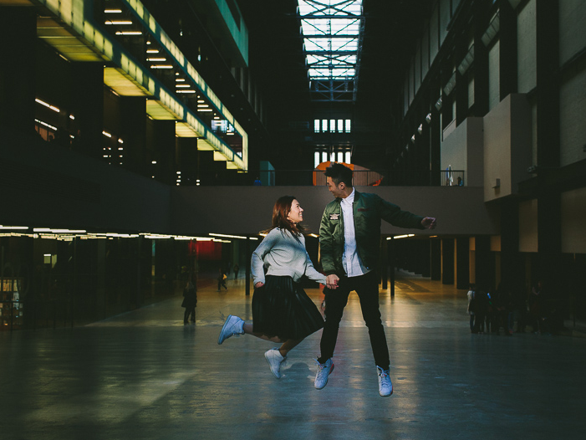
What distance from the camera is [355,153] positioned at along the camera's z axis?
6329 cm

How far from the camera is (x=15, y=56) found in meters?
14.5

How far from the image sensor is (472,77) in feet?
90.3

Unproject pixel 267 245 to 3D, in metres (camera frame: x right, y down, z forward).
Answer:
(-0.26, 0.27, 5.70)

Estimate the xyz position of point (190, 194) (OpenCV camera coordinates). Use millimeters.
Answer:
(-5017, -1250, 26648)

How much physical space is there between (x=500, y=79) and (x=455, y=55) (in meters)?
7.78

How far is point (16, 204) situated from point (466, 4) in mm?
22926

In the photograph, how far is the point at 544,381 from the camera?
518 centimetres

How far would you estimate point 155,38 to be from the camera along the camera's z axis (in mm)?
22415

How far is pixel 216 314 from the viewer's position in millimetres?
20722

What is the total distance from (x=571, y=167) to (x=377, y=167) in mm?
46979

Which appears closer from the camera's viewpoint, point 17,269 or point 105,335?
point 105,335

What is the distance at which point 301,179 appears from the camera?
28.0 m

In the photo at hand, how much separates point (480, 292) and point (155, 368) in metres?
11.3

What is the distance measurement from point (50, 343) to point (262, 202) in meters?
17.3

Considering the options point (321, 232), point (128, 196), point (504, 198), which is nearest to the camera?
point (321, 232)

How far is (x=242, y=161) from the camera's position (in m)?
44.5

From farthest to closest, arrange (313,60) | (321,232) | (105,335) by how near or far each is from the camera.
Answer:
(313,60) > (105,335) > (321,232)

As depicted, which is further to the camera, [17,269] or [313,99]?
[313,99]

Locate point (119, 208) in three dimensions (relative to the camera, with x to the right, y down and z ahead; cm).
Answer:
(-596, -39, 1894)

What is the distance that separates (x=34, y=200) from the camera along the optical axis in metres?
13.4

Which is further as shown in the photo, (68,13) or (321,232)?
(68,13)

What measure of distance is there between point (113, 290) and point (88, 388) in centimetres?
1779
